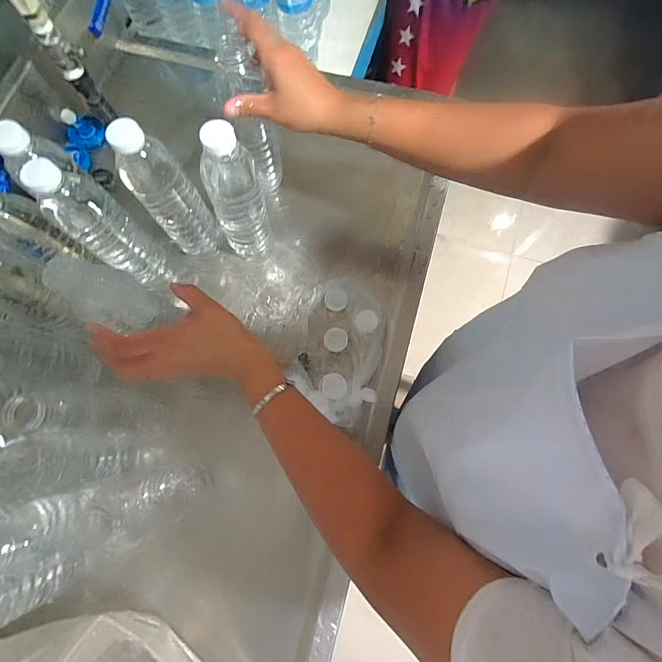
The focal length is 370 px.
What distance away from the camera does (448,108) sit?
14.43 inches

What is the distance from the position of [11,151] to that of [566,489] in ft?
1.69

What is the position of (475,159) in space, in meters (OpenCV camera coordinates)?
(0.147, -0.175, 0.374)

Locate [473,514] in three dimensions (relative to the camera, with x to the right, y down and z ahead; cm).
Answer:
(9.0, 11.6, 23.2)

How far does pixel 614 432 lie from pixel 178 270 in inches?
20.48

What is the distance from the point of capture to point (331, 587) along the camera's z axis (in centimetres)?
43.5

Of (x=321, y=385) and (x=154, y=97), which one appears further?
(x=154, y=97)

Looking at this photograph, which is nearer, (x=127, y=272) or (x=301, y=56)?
(x=301, y=56)

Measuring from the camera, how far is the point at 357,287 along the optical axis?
50.9 cm

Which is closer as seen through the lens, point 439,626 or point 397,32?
point 439,626

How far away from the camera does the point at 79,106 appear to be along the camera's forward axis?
0.57 meters

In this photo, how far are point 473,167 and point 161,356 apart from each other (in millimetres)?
360

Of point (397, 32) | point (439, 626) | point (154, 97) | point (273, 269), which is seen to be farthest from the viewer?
point (397, 32)

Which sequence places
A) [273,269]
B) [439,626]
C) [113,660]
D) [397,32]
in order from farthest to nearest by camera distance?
[397,32], [273,269], [113,660], [439,626]

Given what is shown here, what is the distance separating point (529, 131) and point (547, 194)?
0.201ft

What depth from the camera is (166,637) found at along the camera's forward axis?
0.37 meters

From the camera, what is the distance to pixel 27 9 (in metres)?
0.41

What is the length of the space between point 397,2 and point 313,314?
27.11 inches

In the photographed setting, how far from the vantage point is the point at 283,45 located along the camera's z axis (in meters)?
0.38

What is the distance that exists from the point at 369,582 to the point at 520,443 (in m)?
0.18

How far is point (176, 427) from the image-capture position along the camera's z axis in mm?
470

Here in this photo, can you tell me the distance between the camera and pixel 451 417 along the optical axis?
280 mm

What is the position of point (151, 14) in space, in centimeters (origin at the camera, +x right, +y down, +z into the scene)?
(-31.2, -54.9, 63.8)
